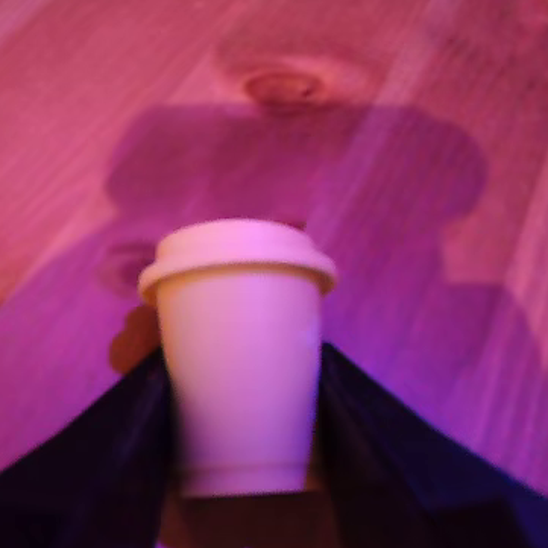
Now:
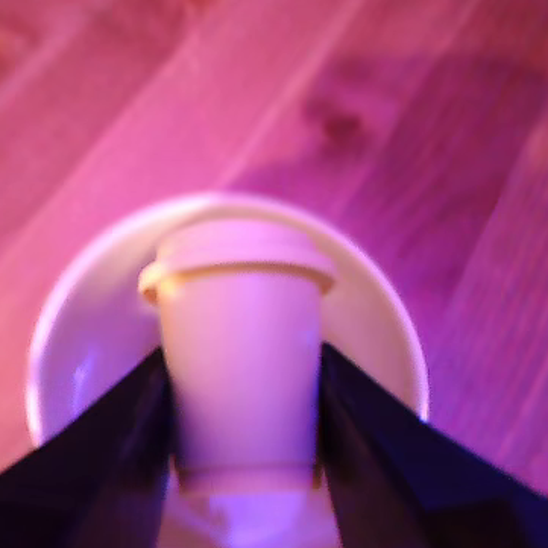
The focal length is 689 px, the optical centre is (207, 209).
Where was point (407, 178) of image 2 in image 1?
out of view
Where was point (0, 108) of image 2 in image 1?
[369, 167]
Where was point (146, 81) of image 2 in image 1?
out of view
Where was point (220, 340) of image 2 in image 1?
moved
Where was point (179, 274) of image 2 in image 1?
moved
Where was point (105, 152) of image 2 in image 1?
[542, 228]
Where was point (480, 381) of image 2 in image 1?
out of view
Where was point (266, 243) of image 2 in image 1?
moved
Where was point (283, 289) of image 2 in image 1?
moved
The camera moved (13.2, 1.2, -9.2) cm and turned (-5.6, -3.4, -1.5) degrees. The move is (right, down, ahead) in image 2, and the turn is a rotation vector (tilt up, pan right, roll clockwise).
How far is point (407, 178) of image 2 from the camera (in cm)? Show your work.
Match in image 1: out of view, so can't triangulate
Estimated depth ≈ 26.2 cm
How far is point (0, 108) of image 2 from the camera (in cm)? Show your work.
Match in image 1: (369, 167)
Lens distortion: small
With the camera's turn undone = (369, 167) rotated by (5.6, 3.4, 1.5) degrees = (417, 102)
Disparity in x = 417 - 0 = 417 px
Pixels from centre = 417 - 207 = 210 px
Depth = (focal length · move right - pixels from centre · move ahead) / disparity = (689 · 13.2 - 210 · (-9.2)) / 417 = (9094.8 - (-1932)) / 417 = 11026.8 / 417 = 26.4 cm
